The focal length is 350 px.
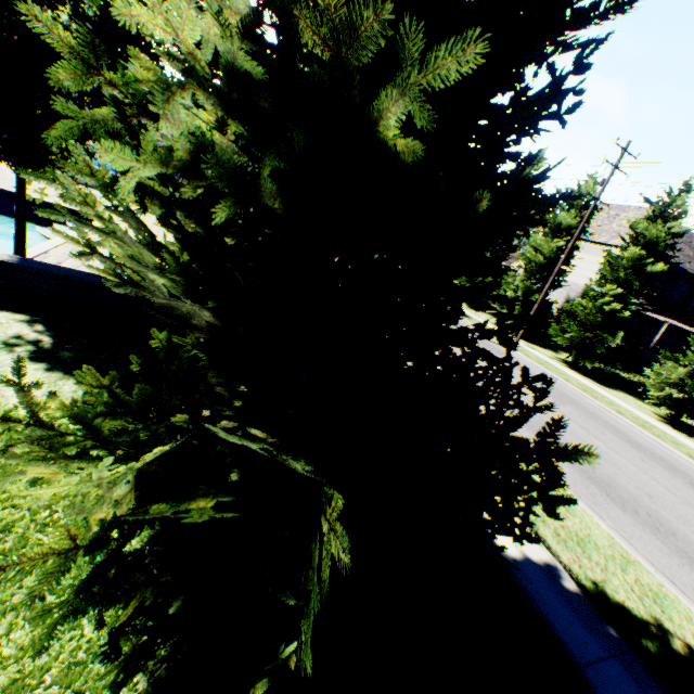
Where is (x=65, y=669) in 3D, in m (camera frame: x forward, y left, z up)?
(2.44, 1.98, -2.27)

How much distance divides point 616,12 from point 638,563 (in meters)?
7.60

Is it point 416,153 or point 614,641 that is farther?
point 614,641

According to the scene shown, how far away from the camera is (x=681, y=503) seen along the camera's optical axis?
8.78 meters

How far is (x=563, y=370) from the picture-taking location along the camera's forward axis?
1905cm

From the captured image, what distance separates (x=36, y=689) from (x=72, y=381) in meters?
3.94

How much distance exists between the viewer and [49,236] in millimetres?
13117

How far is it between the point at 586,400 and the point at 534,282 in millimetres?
12114

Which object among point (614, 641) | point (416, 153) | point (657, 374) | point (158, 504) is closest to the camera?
point (416, 153)

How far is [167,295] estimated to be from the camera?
7.54 feet

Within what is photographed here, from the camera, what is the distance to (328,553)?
4.36ft

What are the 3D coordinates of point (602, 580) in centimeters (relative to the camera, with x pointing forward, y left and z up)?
(512, -377, -345)

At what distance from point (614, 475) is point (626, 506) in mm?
1483

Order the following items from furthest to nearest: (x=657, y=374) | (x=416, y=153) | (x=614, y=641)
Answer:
1. (x=657, y=374)
2. (x=614, y=641)
3. (x=416, y=153)

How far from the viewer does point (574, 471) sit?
838cm

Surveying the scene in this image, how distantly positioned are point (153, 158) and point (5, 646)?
353 centimetres

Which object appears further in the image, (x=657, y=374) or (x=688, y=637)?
(x=657, y=374)

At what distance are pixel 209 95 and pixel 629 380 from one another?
27232 mm

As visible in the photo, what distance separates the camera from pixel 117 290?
2.01m

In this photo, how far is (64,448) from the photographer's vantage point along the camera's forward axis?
221 centimetres

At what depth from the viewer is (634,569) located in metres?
5.61

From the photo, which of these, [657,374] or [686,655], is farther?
[657,374]

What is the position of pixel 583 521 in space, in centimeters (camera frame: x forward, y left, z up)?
(638, -435, -320)
